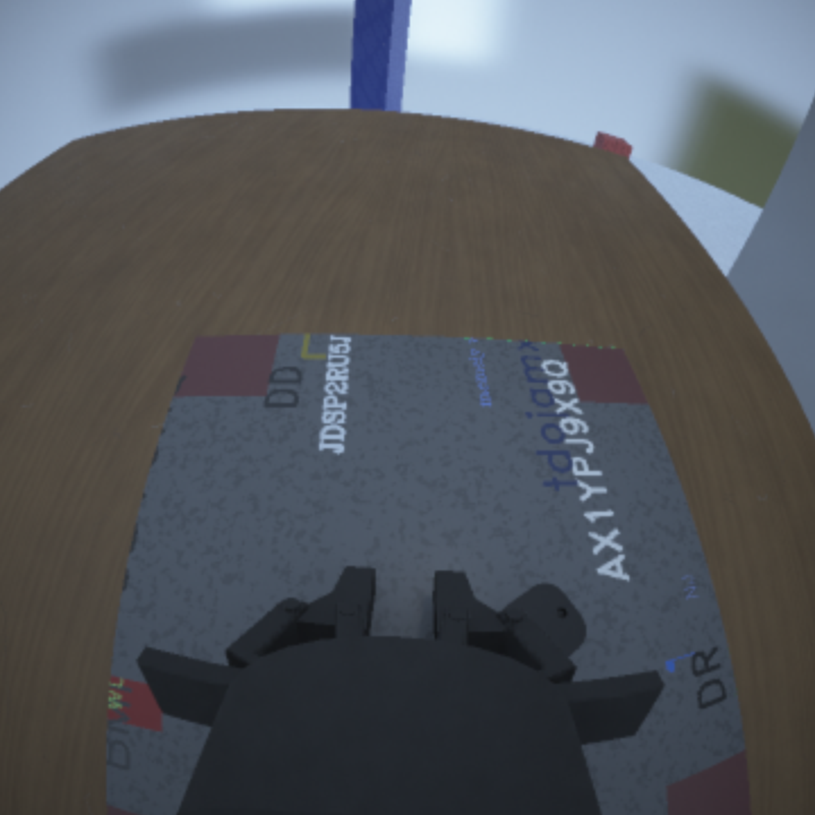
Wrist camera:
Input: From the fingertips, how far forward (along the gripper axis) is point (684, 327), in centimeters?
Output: 14.8 centimeters.
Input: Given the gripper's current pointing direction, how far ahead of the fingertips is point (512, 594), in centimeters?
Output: 0.8 centimeters.
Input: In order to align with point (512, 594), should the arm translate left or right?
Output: Right.
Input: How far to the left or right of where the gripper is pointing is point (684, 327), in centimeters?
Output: Right: 18.0 centimeters.
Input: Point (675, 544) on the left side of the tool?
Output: No.
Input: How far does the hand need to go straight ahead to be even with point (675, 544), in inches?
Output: 1.0 inches.
